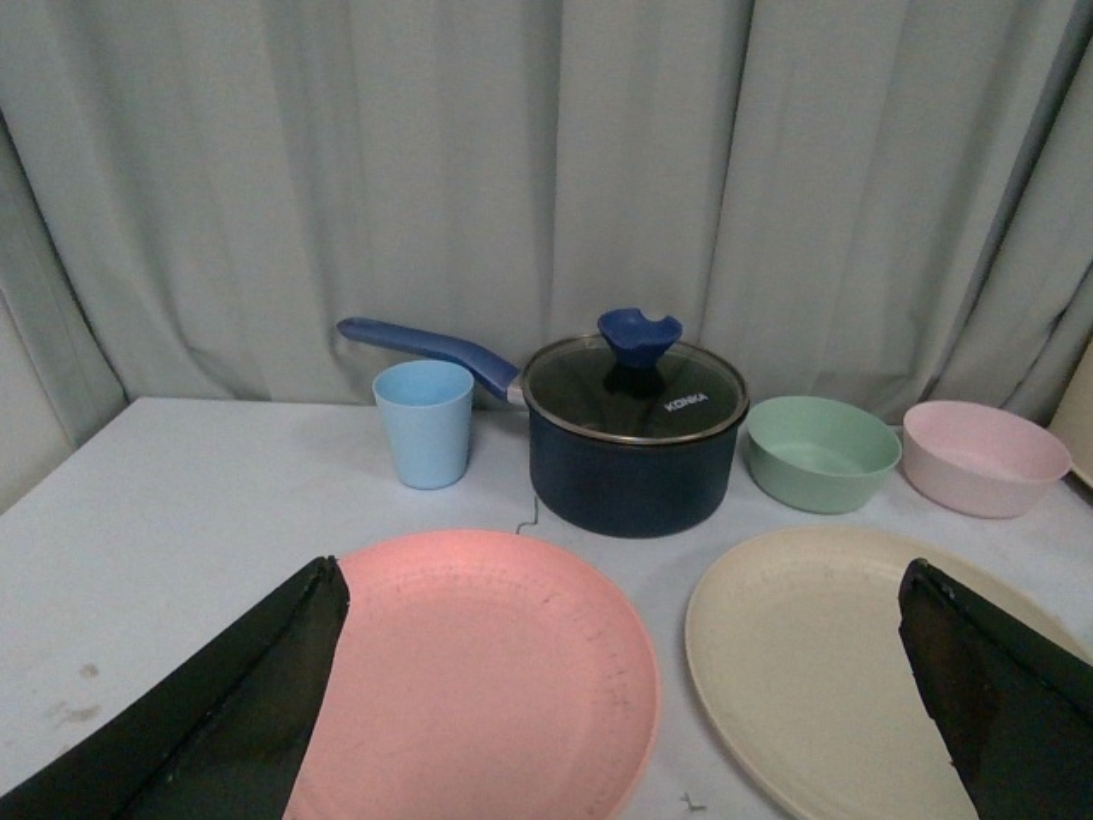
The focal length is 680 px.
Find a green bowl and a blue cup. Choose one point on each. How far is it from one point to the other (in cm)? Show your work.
Green bowl: pixel (822, 453), depth: about 59.1 cm
Blue cup: pixel (438, 383), depth: about 55.5 cm
Difference in the image plane: about 33.3 cm
Depth difference = 59.1 - 55.5 = 3.6 cm
Distance = sqrt(difference in the image plane^2 + depth difference^2) = sqrt(33.3^2 + 3.6^2) = 33.5 cm
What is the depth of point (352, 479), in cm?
55.8
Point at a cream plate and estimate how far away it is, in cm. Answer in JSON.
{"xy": [794, 648], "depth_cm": 40.6}
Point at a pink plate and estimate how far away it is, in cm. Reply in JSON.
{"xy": [496, 687], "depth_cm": 38.5}
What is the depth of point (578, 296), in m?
0.560
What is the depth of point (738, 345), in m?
0.587
